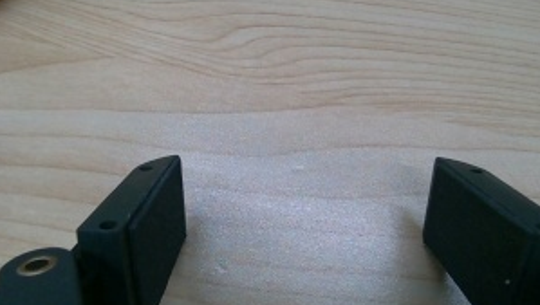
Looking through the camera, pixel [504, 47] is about 14.0 centimeters away.
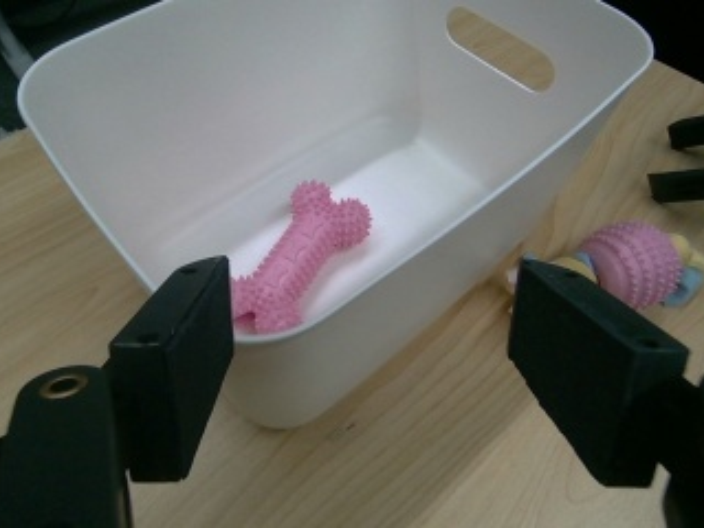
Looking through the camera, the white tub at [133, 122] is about 25.3 centimeters away.
